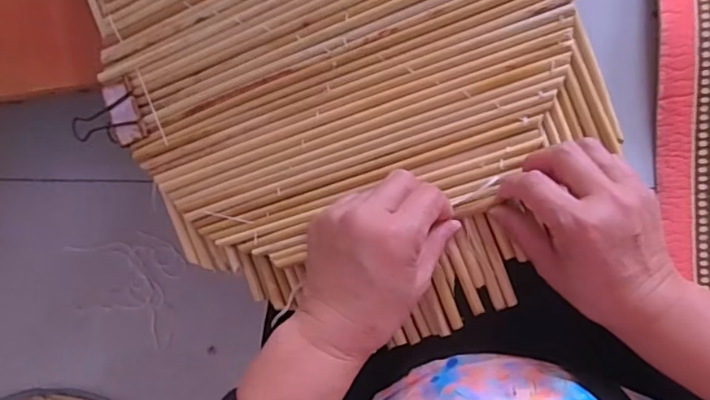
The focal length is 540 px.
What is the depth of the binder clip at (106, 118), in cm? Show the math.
Edge pixels: (71, 124), (142, 125)
Physical size ~ 5.8 cm
Size in the image = sqrt((142 - 71)**2 + (125 - 124)**2) = 71 px
Depth = focal length * physical size / size in the image = 540 * 5.8 / 71 = 44.1 cm
